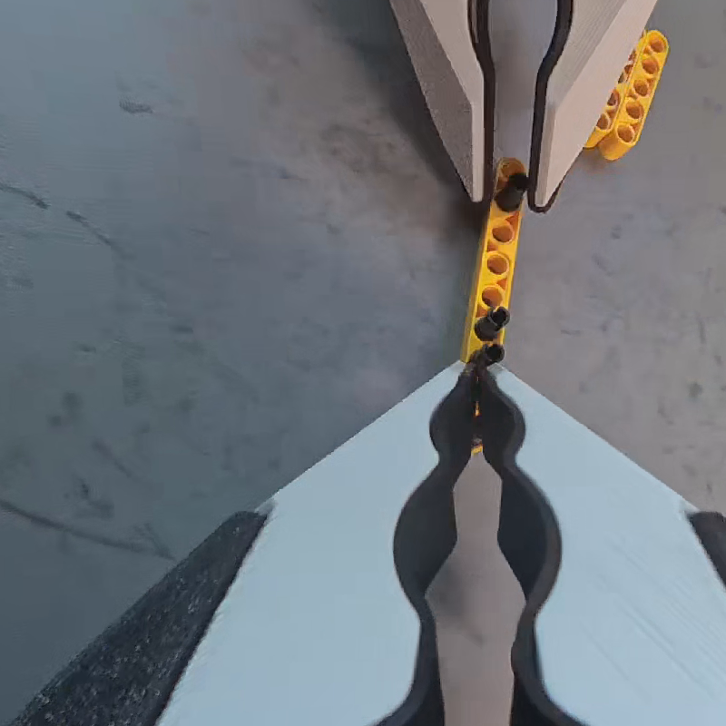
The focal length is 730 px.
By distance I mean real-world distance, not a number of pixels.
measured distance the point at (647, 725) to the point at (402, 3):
5.4 inches
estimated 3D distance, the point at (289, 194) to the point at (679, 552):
4.4 inches
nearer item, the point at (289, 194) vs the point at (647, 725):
The point at (647, 725)
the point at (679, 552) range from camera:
3.2 inches
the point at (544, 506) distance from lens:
3.7 inches
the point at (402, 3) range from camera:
6.0 inches
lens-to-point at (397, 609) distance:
3.1 inches
